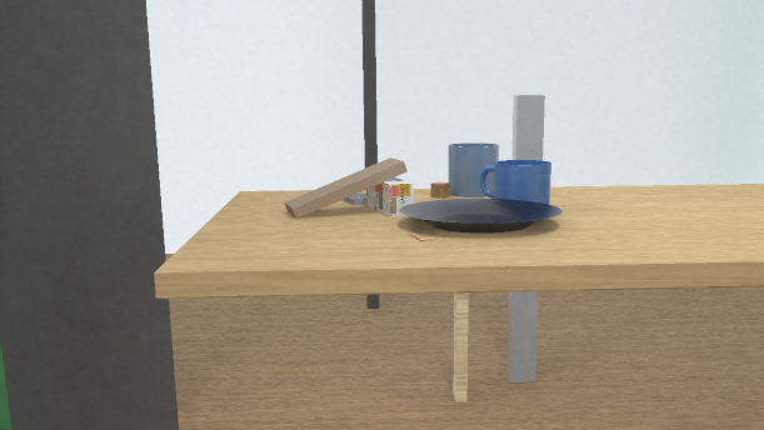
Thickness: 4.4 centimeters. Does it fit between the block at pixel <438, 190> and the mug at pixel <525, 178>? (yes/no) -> yes
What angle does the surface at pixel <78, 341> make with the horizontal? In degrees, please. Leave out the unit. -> 90
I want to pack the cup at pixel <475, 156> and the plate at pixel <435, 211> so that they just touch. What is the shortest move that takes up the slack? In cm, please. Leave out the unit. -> 15.0
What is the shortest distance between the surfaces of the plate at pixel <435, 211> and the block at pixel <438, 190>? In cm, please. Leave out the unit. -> 14.3
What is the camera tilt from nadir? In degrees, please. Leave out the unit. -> 81
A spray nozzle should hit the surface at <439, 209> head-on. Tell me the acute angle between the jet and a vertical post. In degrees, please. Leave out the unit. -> 20
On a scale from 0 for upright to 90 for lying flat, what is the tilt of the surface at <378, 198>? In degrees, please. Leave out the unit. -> 0
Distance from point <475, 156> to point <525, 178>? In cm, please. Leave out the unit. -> 17.5
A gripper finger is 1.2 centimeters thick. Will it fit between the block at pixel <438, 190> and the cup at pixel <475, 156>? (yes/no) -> no
